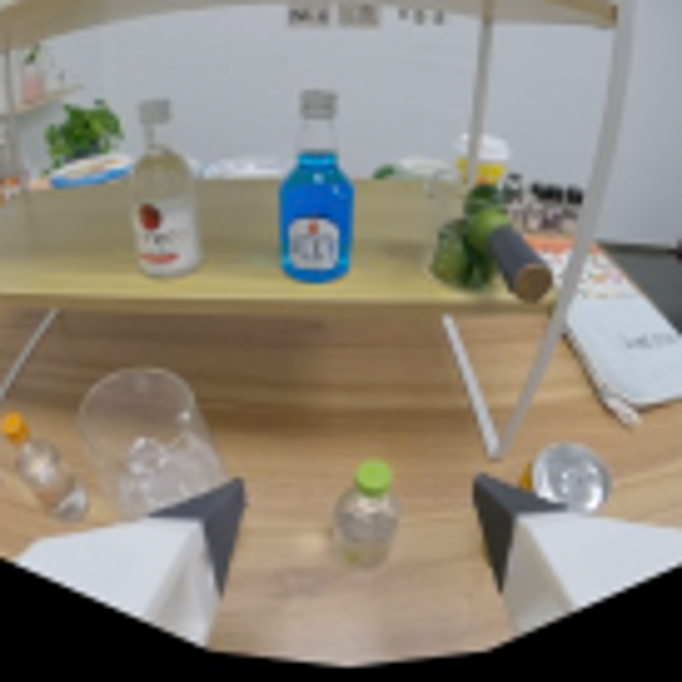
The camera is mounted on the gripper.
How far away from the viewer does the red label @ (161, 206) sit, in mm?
205
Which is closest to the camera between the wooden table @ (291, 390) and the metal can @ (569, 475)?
metal can
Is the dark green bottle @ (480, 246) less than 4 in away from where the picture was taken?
no
